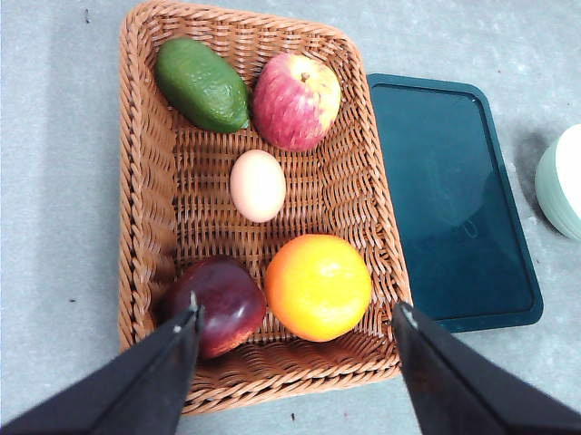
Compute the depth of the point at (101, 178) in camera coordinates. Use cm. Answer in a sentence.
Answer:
The point at (101, 178) is at a depth of 32.8 centimeters.
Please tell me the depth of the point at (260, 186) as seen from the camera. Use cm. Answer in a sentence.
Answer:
The point at (260, 186) lies at roughly 31.3 centimeters from the camera.
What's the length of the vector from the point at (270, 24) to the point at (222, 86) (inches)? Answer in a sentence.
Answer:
From the point at (270, 24) to the point at (222, 86) it is 3.0 inches.
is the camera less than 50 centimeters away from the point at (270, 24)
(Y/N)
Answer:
Y
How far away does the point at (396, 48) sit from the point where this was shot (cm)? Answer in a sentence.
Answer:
From the viewpoint of this photo, the point at (396, 48) is 47.6 centimeters away.
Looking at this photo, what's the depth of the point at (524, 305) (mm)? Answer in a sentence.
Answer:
The distance from the camera to the point at (524, 305) is 410 millimeters.
